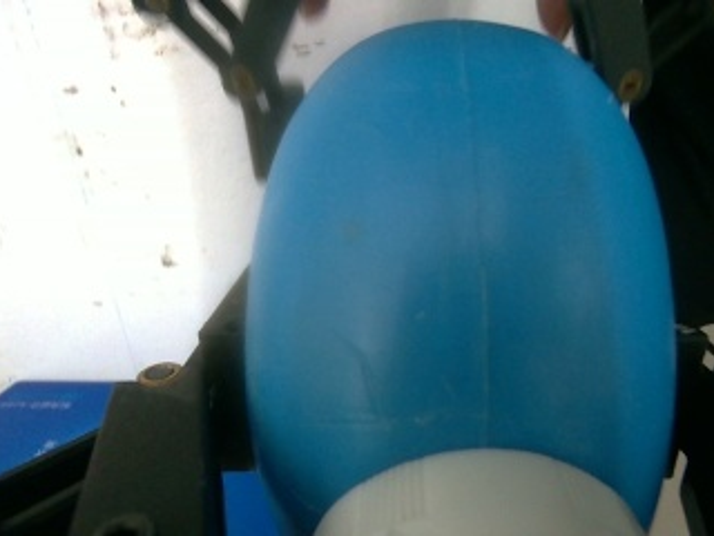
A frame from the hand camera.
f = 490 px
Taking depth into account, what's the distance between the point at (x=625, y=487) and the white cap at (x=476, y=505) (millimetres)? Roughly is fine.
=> Close to 26 mm.
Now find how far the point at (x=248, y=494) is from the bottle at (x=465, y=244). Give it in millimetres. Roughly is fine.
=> ~210 mm
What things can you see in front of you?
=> I can see a blue bottle with a white cap, black gripper parts, a speckled white surface, a flat blue item at the lower left and what look like fingertips at the top.
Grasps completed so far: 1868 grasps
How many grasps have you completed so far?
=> I have completed 1868 grasps so far.
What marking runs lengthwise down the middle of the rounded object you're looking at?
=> A thin seam line.
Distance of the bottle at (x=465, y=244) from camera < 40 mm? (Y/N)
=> N.
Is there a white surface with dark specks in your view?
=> Yes, there is.
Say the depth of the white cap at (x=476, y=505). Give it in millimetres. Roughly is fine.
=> Approximately 55 mm.
